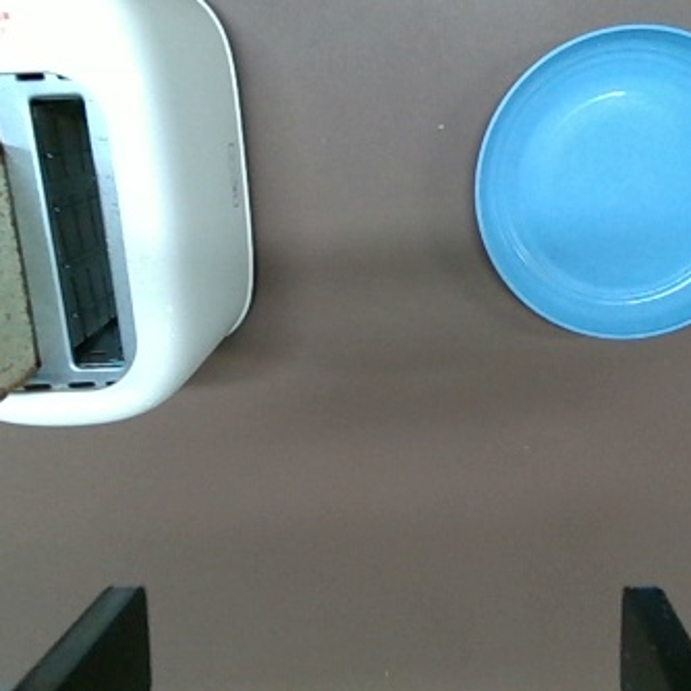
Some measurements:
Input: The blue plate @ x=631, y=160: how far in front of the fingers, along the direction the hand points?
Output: Around 36.8 cm to go.
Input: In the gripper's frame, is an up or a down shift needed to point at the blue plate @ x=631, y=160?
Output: Shift up.
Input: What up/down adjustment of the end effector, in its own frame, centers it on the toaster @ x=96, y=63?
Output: You'd move 14.9 cm up.
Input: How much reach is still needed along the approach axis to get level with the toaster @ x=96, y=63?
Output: About 20.1 cm along the axis.
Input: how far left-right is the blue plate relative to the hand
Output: From here, 13.5 cm right.
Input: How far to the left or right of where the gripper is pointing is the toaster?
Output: Roughly 14.1 cm left.
